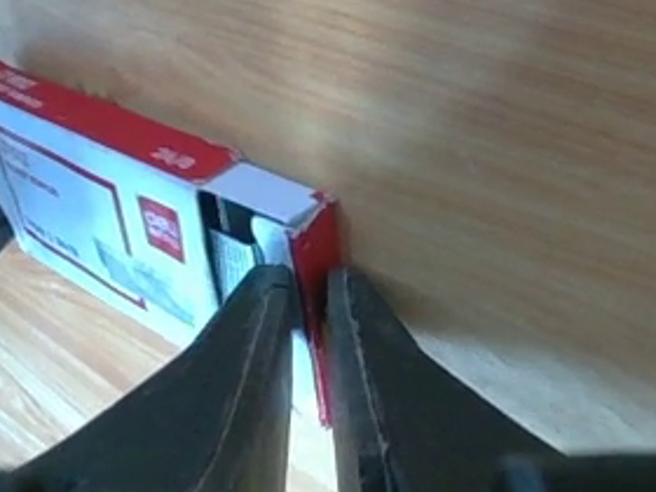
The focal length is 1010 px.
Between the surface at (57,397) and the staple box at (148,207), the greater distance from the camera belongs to the surface at (57,397).
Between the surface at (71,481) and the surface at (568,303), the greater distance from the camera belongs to the surface at (568,303).
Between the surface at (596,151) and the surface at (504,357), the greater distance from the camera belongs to the surface at (504,357).
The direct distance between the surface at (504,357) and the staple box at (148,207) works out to 6.1 centimetres.
